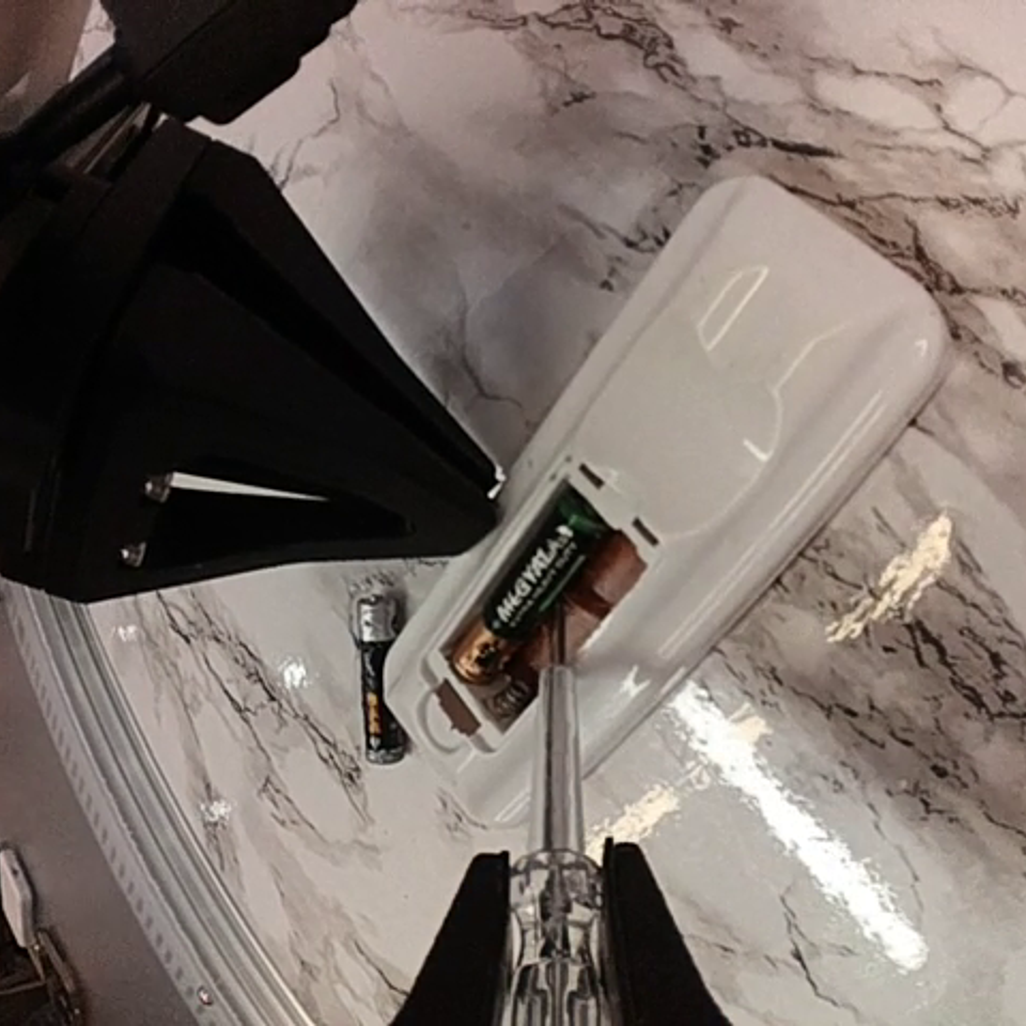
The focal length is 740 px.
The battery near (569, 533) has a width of 1.0 centimeters.
